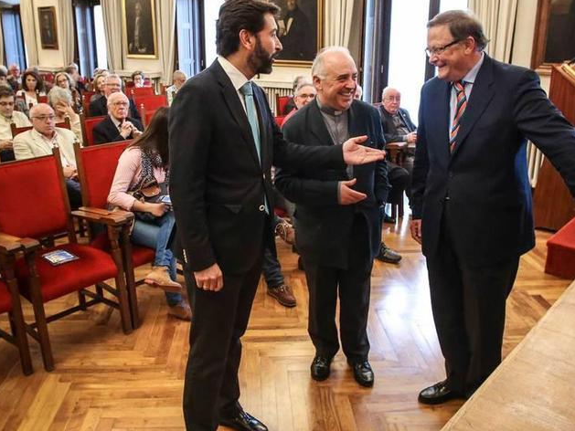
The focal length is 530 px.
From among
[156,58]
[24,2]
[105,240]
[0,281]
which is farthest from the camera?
[24,2]

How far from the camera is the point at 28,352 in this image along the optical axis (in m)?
2.51

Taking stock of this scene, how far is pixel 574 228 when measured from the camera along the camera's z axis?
3.95 meters

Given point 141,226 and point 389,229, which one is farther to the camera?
point 389,229

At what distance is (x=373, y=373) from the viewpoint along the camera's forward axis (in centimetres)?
253

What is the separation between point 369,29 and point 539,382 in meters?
6.69

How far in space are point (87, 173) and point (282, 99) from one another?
3.23 meters

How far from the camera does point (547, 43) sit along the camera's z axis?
5025 millimetres

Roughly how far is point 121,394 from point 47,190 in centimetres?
124

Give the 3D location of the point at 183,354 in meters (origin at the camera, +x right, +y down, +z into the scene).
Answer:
(-0.54, 0.72, 2.72)

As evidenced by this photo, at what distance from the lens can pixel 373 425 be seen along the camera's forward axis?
219 centimetres

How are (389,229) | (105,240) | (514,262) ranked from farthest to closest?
(389,229) > (105,240) > (514,262)

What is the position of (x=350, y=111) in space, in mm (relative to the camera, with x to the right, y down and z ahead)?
(262, -435, 2256)

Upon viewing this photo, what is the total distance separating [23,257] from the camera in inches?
108

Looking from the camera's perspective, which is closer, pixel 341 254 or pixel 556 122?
pixel 556 122

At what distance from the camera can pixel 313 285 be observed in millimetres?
2383

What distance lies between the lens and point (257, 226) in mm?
1740

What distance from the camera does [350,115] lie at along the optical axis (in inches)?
88.6

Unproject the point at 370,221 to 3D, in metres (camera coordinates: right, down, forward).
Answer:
(0.35, 0.03, 2.29)

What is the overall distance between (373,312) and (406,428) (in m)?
1.07

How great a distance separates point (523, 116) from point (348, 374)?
1.40m

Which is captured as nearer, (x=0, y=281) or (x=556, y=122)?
(x=556, y=122)

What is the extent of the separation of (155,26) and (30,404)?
28.5ft
